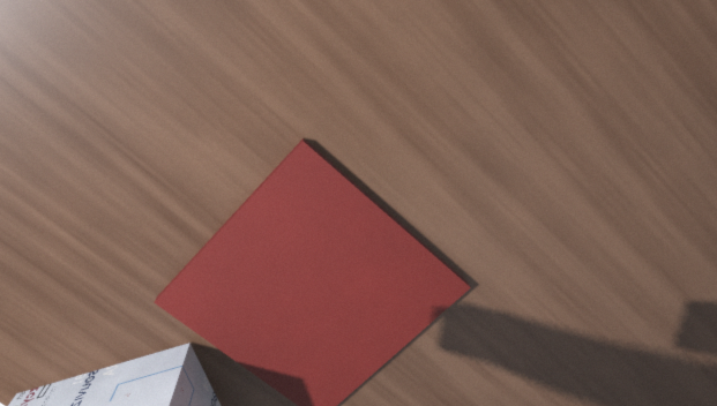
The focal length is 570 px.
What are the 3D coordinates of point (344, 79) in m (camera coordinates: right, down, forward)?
(-0.005, -0.044, 0.204)

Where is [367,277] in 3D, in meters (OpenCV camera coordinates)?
(0.004, 0.030, 0.228)

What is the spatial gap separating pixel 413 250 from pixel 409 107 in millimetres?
56

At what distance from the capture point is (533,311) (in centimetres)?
24.5

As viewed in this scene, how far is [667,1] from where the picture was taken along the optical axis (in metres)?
0.204

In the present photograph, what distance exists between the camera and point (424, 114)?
0.211 meters

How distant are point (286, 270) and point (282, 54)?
83mm

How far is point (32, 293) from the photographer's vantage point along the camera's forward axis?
22.4 centimetres

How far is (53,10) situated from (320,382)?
0.583 feet

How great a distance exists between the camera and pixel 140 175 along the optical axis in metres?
0.210

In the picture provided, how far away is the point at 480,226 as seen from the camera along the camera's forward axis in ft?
0.751

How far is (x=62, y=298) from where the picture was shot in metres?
0.226

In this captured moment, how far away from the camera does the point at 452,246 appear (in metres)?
0.231
